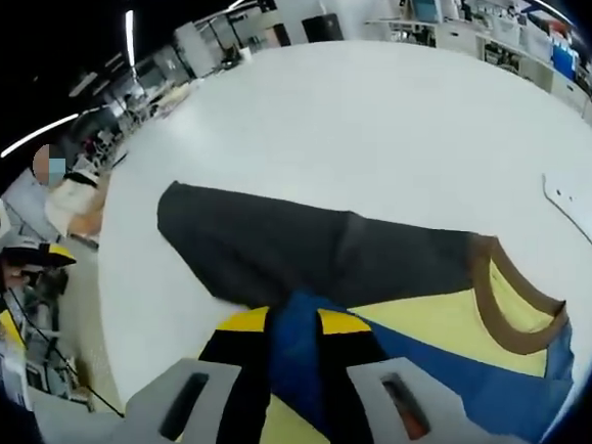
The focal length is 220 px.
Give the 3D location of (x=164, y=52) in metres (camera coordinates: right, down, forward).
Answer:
(-3.354, -4.280, 3.444)

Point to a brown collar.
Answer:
(511, 297)

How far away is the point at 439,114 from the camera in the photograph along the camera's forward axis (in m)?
0.253

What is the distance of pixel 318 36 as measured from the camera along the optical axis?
169.4 cm

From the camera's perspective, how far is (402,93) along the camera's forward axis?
312mm

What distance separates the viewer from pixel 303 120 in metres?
0.340

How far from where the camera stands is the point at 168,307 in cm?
20.9

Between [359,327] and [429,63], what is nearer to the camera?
[359,327]

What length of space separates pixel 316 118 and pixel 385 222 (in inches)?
9.07

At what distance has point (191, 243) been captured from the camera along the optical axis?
250 millimetres

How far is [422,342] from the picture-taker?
12.0 cm

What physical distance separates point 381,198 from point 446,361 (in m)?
0.163

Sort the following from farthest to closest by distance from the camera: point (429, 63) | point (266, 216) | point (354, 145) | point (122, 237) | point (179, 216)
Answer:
1. point (429, 63)
2. point (122, 237)
3. point (179, 216)
4. point (354, 145)
5. point (266, 216)

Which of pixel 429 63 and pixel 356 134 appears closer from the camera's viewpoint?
pixel 356 134

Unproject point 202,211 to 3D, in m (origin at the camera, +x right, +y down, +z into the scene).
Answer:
(-0.127, -0.014, 0.277)

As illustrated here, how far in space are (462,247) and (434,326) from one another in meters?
0.073

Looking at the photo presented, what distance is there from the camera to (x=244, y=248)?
0.720 feet

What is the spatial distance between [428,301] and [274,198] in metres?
0.190
